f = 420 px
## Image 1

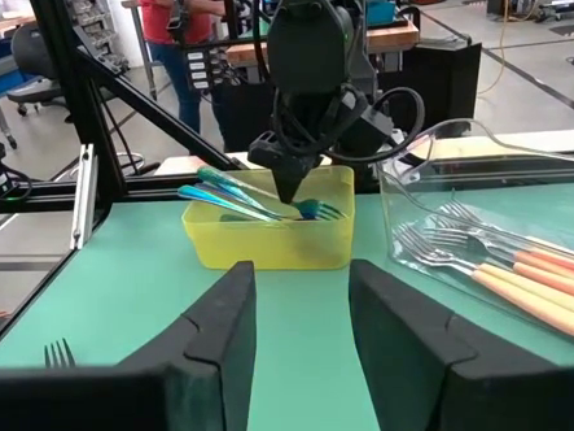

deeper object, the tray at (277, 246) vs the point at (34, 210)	the point at (34, 210)
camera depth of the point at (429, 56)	241.7 centimetres
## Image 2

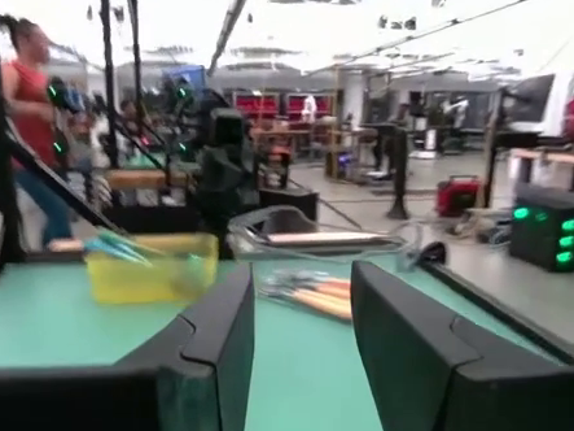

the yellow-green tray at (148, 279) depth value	57.6 centimetres
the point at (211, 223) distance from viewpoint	75.1 centimetres
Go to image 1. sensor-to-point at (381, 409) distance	8.5 centimetres
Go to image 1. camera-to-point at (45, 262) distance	197.4 centimetres
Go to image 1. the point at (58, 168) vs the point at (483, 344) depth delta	266.9 centimetres
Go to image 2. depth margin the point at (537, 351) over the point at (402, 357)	41.5 centimetres
